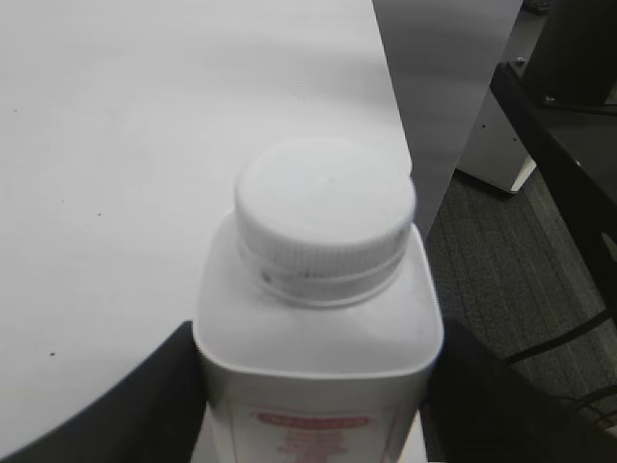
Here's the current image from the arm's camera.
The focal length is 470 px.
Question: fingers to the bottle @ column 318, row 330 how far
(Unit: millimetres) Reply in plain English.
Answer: The separation between the fingertips and the bottle @ column 318, row 330 measures 22 millimetres.

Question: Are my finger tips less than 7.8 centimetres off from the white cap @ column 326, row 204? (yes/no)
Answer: Yes.

